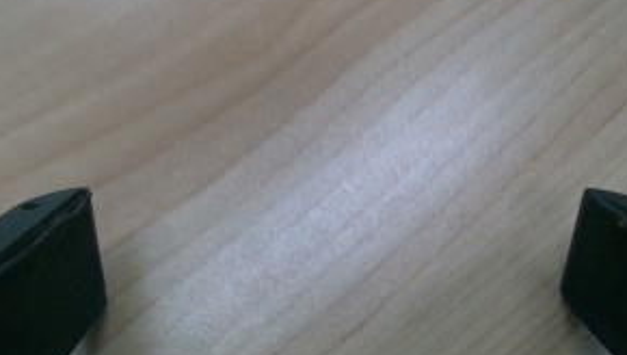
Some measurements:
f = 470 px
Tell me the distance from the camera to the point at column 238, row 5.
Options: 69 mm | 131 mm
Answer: 131 mm
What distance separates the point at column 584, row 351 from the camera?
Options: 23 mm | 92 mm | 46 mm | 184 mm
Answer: 92 mm
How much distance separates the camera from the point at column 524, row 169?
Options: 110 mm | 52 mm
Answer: 110 mm
